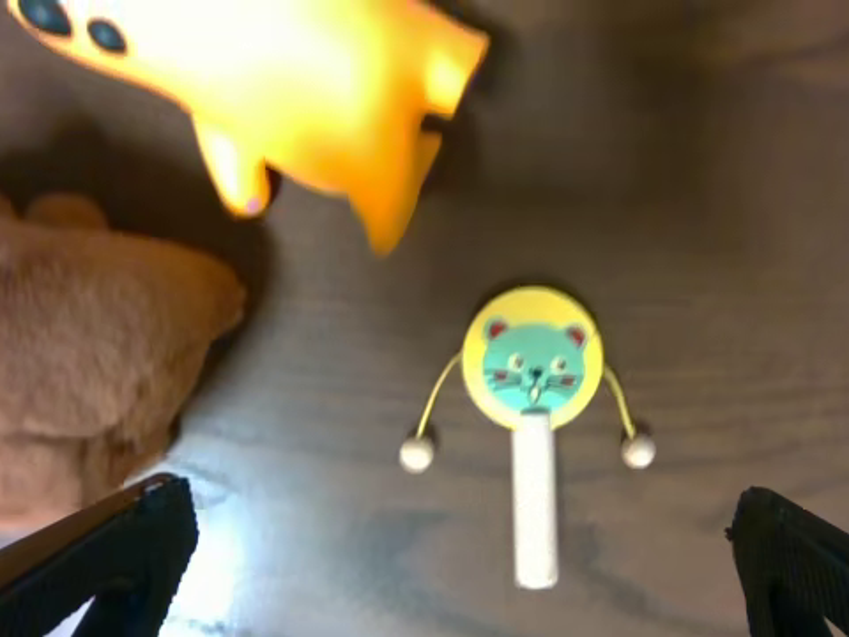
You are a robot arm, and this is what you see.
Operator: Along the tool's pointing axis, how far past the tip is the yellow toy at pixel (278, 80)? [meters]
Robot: 0.088 meters
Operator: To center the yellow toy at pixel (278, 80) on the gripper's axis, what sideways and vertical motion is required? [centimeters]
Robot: left by 4.7 centimeters, then up by 6.5 centimeters
